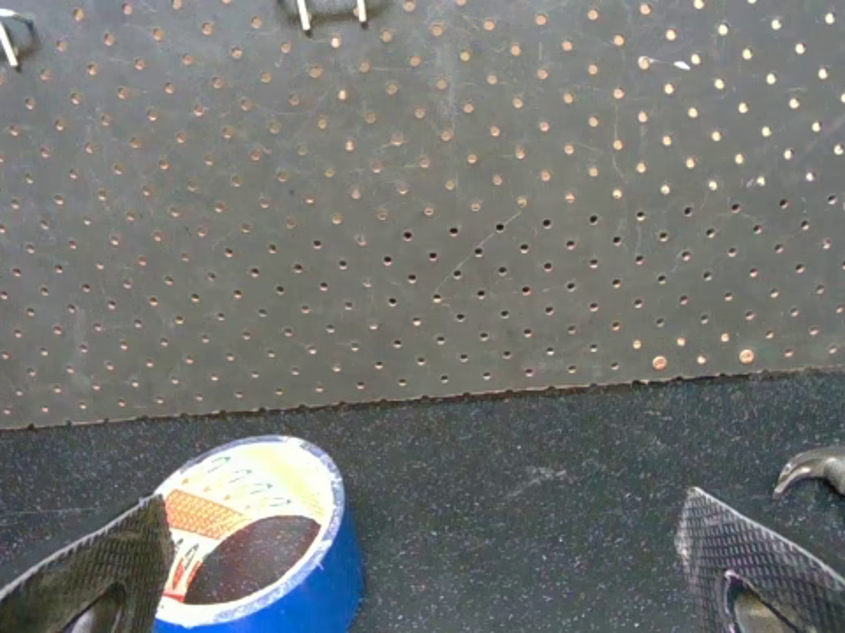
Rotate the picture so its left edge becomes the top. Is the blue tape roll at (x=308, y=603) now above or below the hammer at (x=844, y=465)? above
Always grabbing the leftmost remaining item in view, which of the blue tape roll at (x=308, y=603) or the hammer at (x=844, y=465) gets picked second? the hammer
